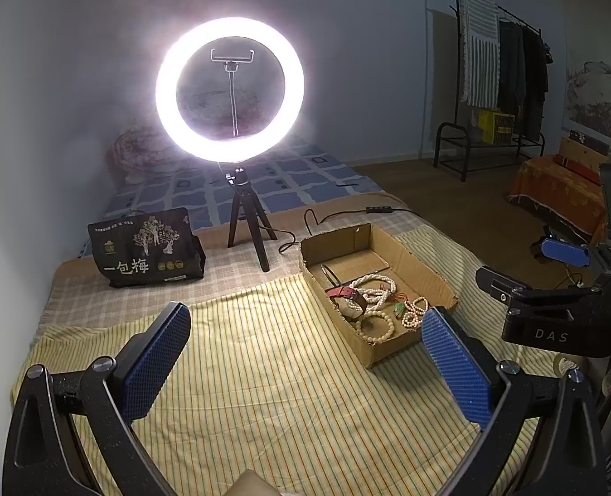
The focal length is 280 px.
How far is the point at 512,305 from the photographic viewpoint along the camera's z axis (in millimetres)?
136

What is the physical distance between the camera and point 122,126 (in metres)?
0.933

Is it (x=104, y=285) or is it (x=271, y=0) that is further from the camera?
(x=271, y=0)

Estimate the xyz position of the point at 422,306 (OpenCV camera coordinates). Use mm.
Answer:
(197, 101, 439)

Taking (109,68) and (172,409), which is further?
(109,68)

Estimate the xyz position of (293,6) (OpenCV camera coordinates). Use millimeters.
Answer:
(-75, -1487, 1253)

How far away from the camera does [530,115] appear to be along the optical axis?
1694 millimetres

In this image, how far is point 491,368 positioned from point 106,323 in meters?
0.567

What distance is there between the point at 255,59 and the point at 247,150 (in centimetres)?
16.6

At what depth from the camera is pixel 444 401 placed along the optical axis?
0.982 feet

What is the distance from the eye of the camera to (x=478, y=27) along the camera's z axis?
124.5 centimetres

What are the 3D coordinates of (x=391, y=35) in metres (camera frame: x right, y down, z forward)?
(0.639, -1.531, 1.528)

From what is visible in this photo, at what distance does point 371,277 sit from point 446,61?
90.41 inches

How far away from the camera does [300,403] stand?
1.062ft

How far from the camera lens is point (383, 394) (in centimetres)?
32.4

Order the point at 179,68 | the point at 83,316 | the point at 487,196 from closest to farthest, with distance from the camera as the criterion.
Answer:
the point at 179,68 < the point at 83,316 < the point at 487,196

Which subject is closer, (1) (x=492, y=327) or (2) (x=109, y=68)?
(1) (x=492, y=327)

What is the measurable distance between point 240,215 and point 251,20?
1.775 ft

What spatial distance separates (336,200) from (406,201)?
91.2cm

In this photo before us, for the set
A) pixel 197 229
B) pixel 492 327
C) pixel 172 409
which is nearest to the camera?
pixel 172 409

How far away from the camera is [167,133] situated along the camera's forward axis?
0.395 m

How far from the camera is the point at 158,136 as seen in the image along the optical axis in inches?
40.04

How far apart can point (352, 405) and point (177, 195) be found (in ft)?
2.962
